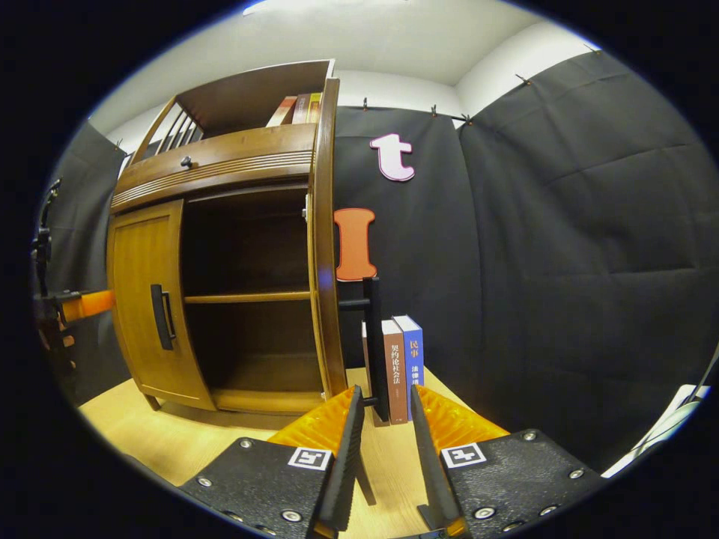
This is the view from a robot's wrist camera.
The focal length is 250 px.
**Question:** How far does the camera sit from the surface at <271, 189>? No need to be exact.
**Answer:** approximately 0.39 m

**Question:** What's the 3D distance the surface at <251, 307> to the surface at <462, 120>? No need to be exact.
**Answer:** approximately 1.45 m

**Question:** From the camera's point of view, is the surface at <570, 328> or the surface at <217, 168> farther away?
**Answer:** the surface at <570, 328>

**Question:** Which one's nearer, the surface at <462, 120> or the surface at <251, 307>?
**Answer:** the surface at <251, 307>

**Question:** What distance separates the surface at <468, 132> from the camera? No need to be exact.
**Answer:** approximately 0.94 m

